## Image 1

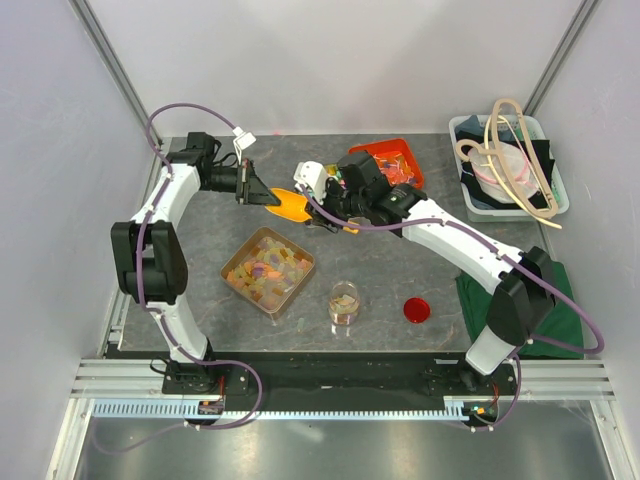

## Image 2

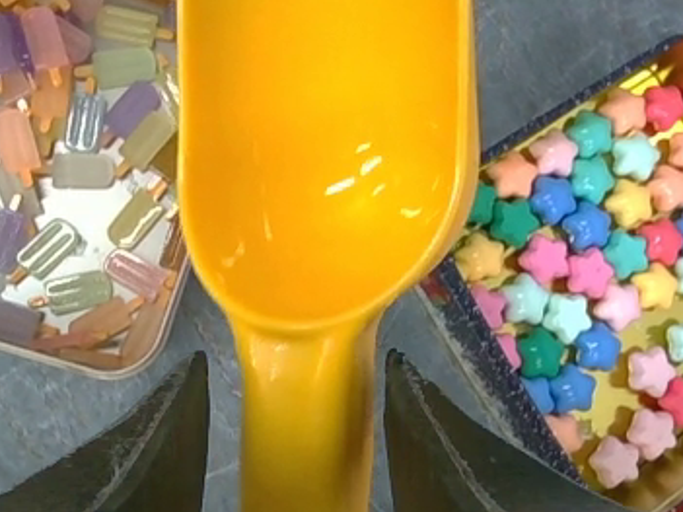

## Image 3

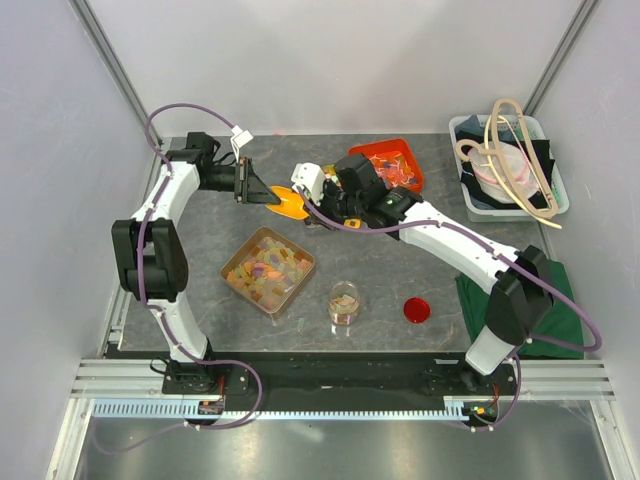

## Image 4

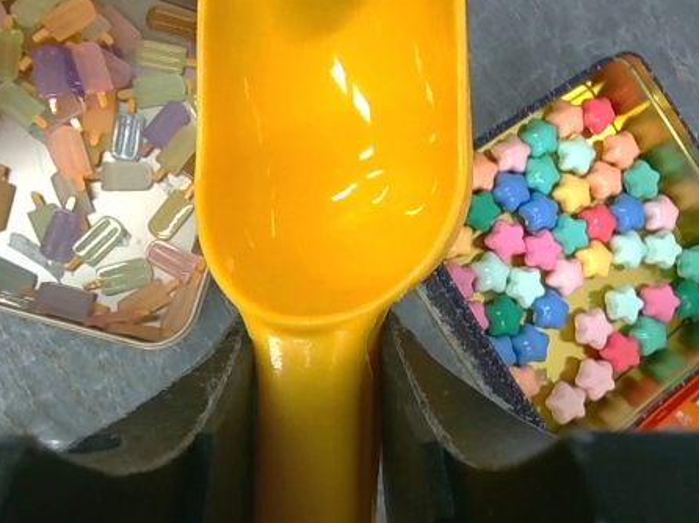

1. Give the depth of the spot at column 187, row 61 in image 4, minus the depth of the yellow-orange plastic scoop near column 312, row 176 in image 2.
19.9 cm
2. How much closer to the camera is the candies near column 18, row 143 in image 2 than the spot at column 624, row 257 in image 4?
5.1 cm
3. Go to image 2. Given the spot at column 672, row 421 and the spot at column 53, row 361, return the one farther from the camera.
The spot at column 672, row 421
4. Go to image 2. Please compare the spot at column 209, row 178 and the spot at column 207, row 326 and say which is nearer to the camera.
The spot at column 209, row 178
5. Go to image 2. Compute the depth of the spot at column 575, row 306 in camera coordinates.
36.0 cm
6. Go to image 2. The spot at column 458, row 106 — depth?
12.6 cm
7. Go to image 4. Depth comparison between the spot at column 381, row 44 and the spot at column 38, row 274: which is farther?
The spot at column 38, row 274
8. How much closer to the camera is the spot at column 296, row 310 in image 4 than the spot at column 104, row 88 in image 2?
22.2 cm
